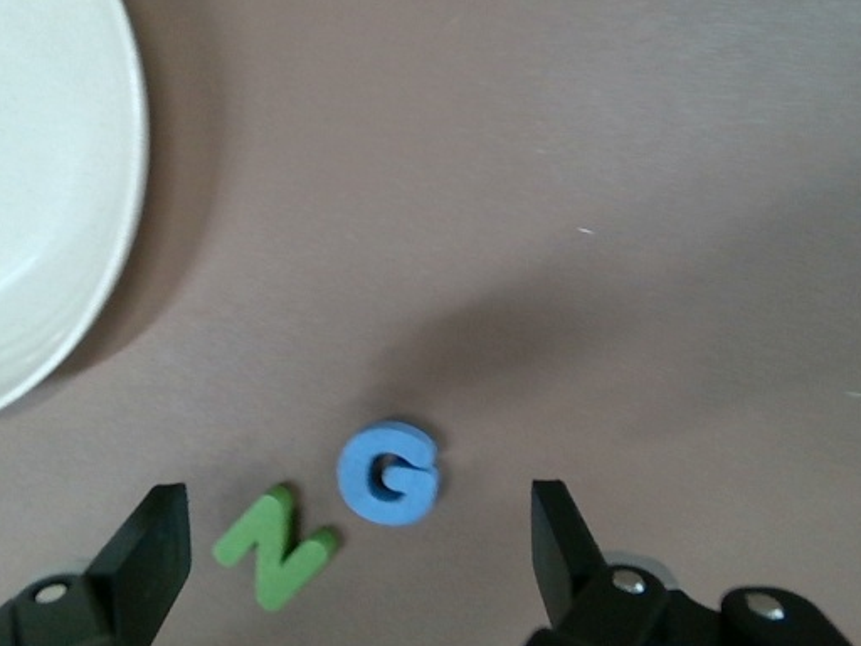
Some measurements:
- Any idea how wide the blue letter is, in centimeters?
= 3
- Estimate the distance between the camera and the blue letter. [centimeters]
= 20
